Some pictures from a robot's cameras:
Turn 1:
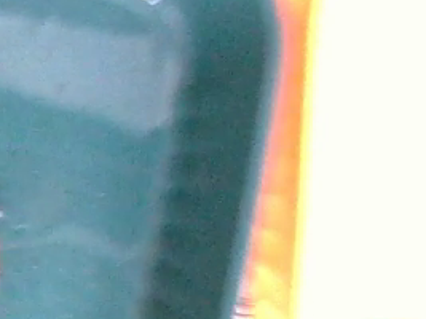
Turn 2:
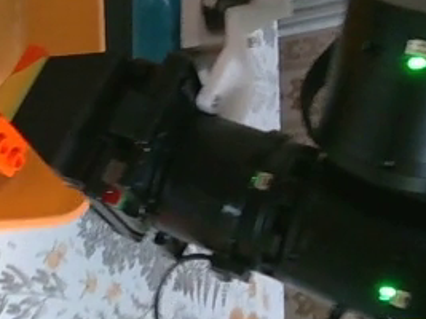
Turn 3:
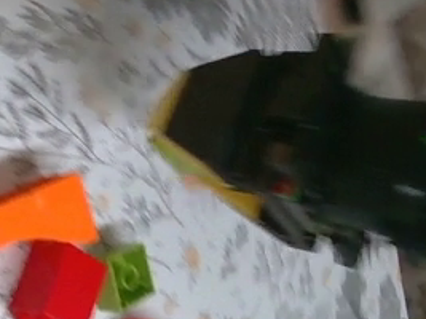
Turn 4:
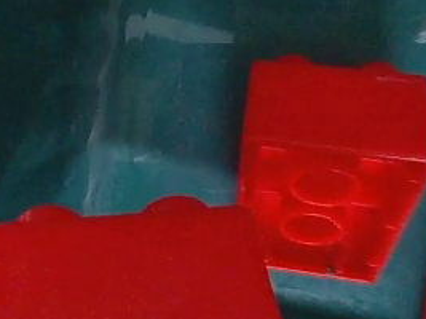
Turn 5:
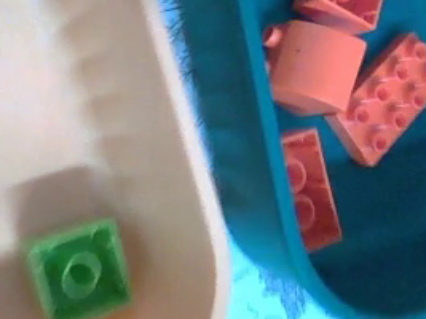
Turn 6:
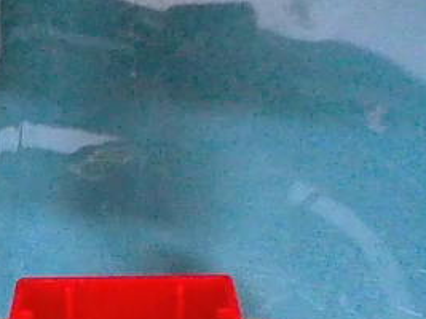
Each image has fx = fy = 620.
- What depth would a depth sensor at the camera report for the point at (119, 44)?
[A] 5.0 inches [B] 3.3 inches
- [A] 5.0 inches
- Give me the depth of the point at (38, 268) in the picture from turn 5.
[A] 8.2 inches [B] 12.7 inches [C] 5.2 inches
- [A] 8.2 inches
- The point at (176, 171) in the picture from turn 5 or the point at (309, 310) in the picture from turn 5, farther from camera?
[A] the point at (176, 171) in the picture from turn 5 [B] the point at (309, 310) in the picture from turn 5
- [B] the point at (309, 310) in the picture from turn 5
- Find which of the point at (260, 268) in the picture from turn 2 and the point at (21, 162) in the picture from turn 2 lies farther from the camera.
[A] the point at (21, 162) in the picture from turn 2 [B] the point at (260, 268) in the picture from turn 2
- [A] the point at (21, 162) in the picture from turn 2
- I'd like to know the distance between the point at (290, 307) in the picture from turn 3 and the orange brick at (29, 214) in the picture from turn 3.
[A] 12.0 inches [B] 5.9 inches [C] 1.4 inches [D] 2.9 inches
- [A] 12.0 inches
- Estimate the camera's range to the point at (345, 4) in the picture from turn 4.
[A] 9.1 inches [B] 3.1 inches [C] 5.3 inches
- [C] 5.3 inches
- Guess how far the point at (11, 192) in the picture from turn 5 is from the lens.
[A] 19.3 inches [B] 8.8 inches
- [B] 8.8 inches
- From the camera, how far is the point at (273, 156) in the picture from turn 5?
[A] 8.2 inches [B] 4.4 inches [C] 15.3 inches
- [A] 8.2 inches
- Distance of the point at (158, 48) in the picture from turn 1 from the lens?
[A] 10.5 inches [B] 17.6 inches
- [A] 10.5 inches
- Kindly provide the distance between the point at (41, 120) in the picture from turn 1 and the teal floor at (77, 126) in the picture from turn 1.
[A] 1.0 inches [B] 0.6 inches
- [B] 0.6 inches
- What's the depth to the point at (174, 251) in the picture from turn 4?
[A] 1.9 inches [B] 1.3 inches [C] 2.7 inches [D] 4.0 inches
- [C] 2.7 inches
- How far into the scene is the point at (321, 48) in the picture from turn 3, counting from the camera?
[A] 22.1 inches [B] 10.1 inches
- [B] 10.1 inches
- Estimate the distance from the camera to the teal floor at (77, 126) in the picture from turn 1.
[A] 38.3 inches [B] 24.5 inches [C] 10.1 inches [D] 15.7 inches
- [C] 10.1 inches
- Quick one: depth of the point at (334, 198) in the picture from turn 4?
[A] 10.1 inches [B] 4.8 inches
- [B] 4.8 inches
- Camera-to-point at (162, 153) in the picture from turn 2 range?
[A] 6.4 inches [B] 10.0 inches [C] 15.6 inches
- [B] 10.0 inches
